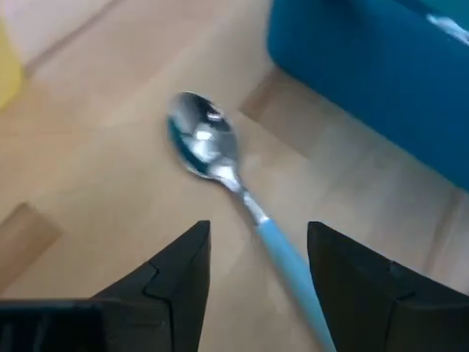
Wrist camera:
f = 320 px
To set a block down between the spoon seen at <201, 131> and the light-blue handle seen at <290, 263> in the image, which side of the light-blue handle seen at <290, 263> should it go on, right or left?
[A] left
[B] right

A

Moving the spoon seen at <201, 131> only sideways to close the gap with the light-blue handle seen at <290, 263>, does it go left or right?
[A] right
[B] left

A

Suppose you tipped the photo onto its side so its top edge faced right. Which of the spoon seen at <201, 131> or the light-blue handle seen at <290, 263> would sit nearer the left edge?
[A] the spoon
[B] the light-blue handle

B

